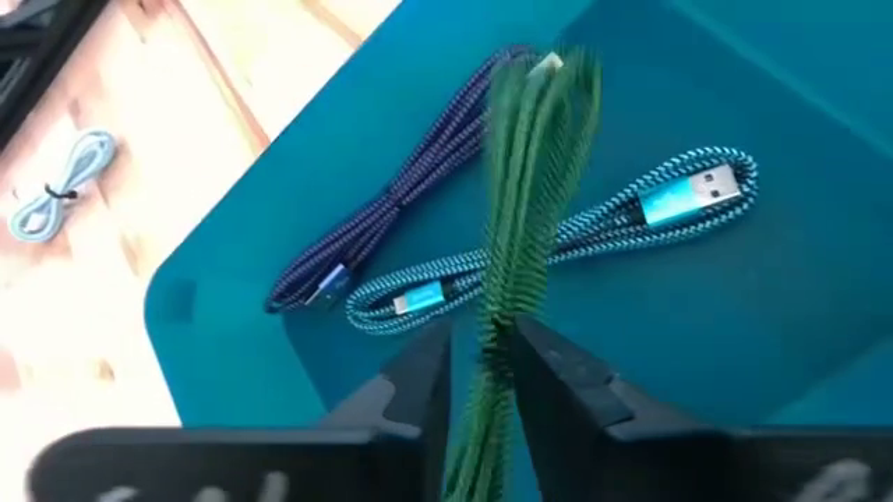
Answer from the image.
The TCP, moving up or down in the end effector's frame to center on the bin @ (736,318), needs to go 2.1 centimeters down.
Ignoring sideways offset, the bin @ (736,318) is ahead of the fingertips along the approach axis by 4.4 centimeters.
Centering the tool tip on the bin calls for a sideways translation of 9.2 centimeters right.
